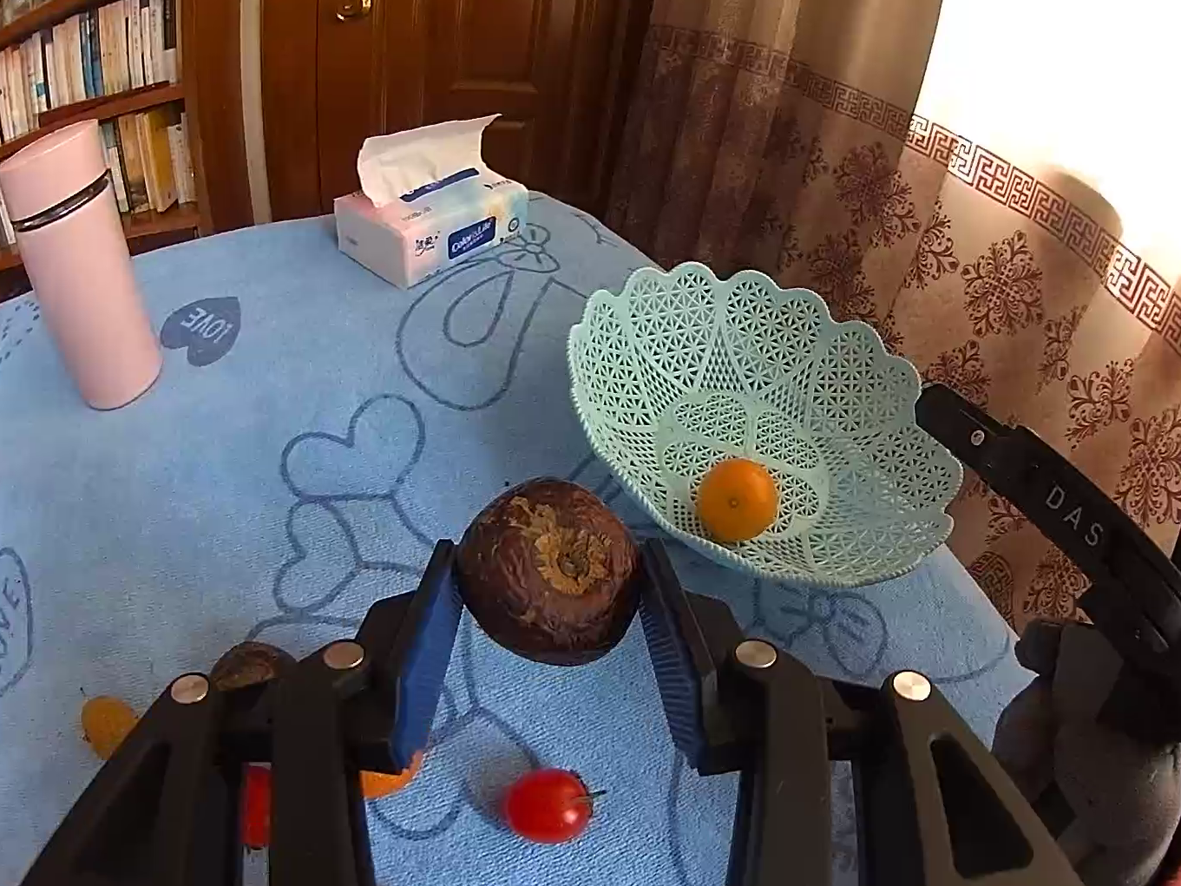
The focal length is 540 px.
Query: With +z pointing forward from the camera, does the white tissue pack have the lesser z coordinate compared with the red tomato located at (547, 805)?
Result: no
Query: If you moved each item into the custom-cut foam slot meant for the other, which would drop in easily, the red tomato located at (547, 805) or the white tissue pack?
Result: the red tomato
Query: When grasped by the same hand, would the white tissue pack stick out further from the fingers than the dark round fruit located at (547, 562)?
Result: yes
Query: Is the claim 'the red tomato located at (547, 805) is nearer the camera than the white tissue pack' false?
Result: no
